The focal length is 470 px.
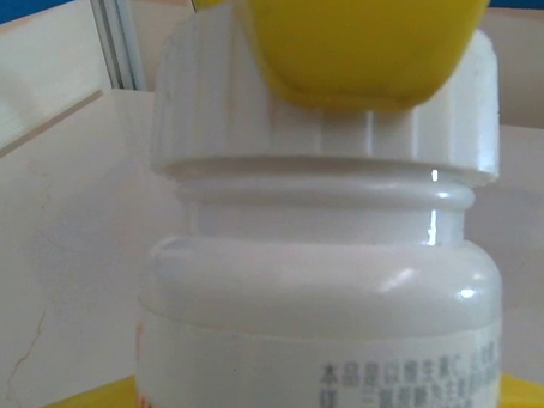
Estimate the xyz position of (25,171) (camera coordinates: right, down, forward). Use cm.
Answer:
(-26.6, -3.5, 52.3)

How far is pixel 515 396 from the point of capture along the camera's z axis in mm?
67

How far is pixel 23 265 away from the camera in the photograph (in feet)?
1.29

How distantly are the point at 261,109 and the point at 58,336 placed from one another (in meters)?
0.33

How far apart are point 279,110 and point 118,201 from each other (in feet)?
1.46

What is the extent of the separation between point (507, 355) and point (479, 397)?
284 mm

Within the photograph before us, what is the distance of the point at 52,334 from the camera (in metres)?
0.33

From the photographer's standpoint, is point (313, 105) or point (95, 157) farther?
point (95, 157)

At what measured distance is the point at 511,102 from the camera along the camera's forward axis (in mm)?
601

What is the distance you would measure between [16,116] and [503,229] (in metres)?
0.56

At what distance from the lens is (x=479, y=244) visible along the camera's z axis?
383 mm

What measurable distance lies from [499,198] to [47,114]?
1.836 feet

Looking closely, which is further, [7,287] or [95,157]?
[95,157]

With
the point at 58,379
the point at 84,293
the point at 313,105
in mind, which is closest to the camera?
the point at 313,105

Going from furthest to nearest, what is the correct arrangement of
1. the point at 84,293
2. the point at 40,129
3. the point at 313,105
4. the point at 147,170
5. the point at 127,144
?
the point at 40,129 > the point at 127,144 > the point at 147,170 > the point at 84,293 > the point at 313,105

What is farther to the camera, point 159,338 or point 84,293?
point 84,293

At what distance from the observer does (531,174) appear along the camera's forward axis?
46.8 cm

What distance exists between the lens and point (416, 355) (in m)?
0.04

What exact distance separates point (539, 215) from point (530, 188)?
1.85 inches

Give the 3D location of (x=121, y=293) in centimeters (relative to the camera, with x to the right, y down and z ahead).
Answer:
(-11.2, 6.7, 35.9)

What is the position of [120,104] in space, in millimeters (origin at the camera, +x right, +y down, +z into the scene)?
(-211, -139, 670)

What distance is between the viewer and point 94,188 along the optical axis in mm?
487

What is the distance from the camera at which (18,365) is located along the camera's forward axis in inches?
12.20
